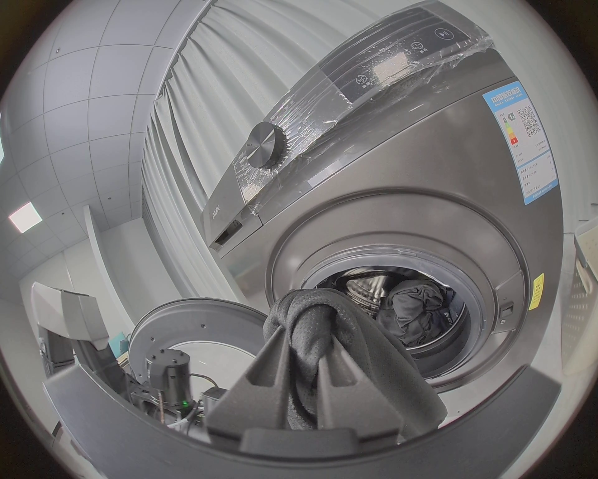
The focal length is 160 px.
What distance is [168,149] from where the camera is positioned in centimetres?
113.7

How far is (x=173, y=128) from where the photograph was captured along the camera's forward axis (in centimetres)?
109.1

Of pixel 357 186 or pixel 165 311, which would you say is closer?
pixel 357 186

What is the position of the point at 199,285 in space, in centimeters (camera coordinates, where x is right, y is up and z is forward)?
(-108.5, -49.9, 154.0)

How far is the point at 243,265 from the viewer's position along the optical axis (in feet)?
1.08

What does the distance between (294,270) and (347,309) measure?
198 mm

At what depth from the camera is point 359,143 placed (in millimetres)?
138

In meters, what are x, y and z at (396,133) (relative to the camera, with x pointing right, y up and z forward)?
(0.088, 0.096, 0.117)

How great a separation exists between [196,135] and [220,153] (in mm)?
380

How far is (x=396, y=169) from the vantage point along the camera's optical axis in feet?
0.43

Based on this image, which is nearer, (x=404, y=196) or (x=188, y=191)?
(x=404, y=196)

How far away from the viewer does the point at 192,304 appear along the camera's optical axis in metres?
0.27

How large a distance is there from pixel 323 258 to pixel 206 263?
1336 mm

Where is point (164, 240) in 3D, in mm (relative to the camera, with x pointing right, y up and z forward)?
(-1790, -27, 1755)

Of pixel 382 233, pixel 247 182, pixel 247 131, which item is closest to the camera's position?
pixel 382 233

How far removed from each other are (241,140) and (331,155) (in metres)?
0.93

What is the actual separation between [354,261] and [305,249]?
0.07 metres

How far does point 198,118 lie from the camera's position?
3.101 feet

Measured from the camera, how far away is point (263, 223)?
0.25m

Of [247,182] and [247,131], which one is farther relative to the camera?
[247,131]

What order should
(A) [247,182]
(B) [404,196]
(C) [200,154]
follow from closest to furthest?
(B) [404,196]
(A) [247,182]
(C) [200,154]

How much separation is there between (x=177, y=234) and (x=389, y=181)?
1844 mm

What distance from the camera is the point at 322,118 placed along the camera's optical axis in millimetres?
140
